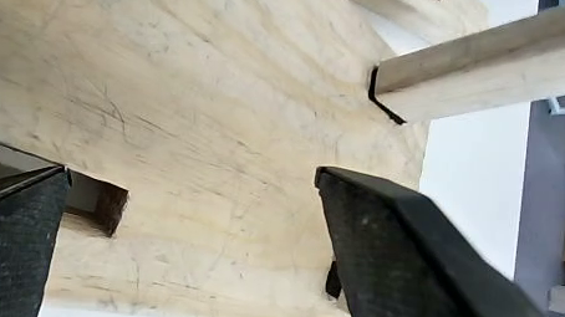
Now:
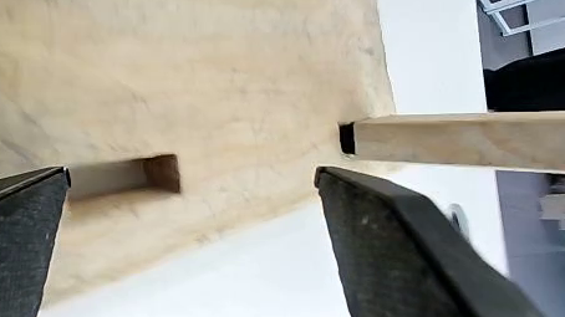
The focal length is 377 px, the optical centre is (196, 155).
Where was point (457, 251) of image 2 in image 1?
on the gripper
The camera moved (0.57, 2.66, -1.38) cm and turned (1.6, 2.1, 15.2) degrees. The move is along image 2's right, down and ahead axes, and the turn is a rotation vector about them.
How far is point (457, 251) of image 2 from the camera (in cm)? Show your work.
Match in image 1: it moves with the camera, so can't triangulate
Estimated depth ≈ 5.9 cm
